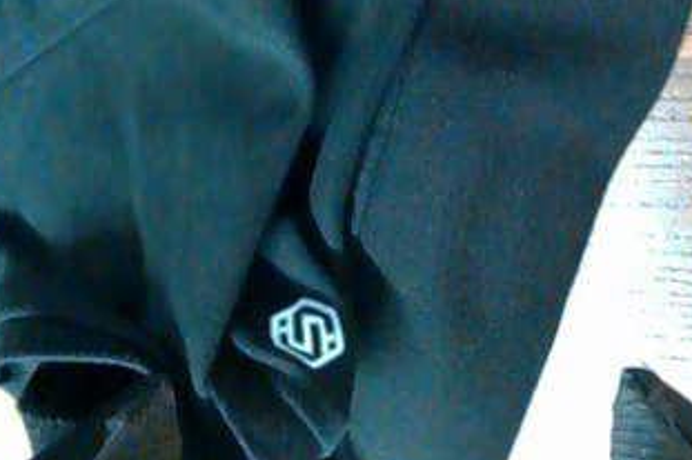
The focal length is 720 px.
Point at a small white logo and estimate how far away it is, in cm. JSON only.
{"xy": [303, 327], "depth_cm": 17.8}
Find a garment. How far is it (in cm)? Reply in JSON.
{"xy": [230, 25], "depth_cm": 17.5}
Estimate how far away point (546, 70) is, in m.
0.17
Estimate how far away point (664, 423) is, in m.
0.07
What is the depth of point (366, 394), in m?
0.20
